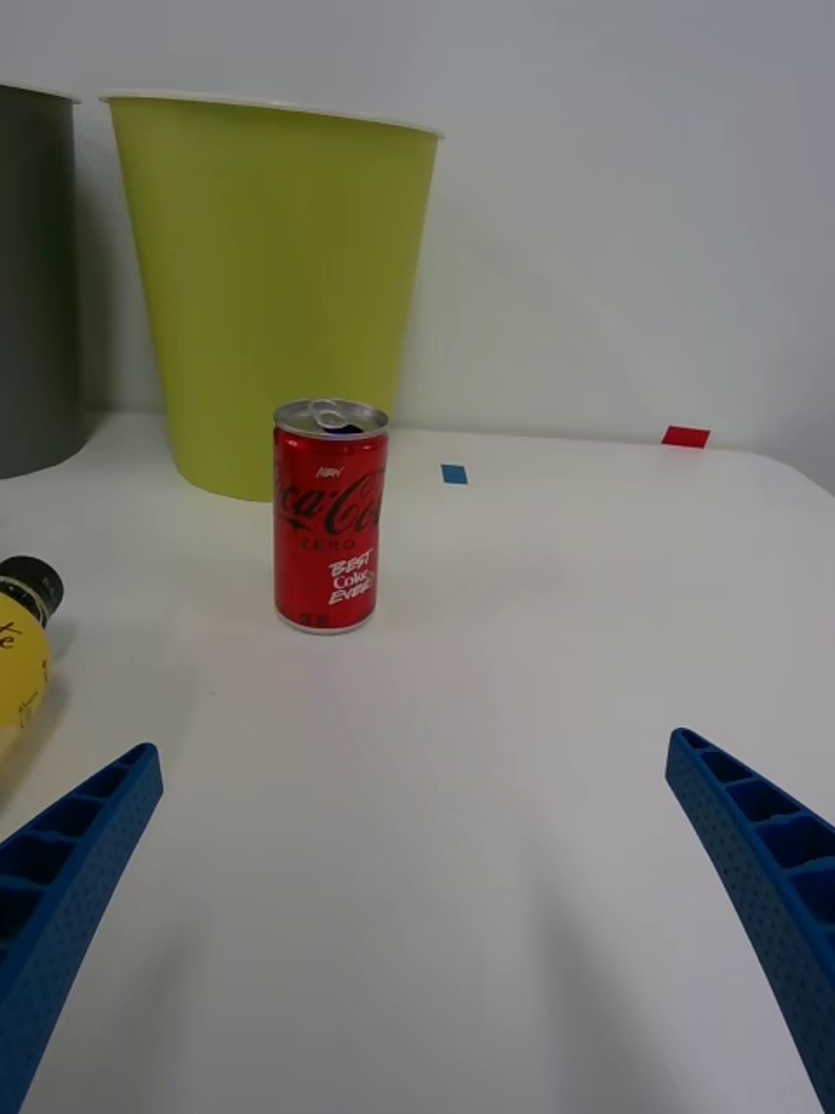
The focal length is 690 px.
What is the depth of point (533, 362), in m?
0.61
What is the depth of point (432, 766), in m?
0.27
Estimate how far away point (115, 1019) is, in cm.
18.0
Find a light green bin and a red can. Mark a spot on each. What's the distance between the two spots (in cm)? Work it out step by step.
Light green bin: pixel (280, 298), depth ≈ 39.4 cm
Red can: pixel (329, 517), depth ≈ 30.5 cm
Gap in the image plane ≈ 13.8 cm
Depth gap = 39.4 - 30.5 = 8.9 cm
Total distance = √(gap in the image plane² + depth gap²) = √(13.8² + 8.9²) = 16.4 cm
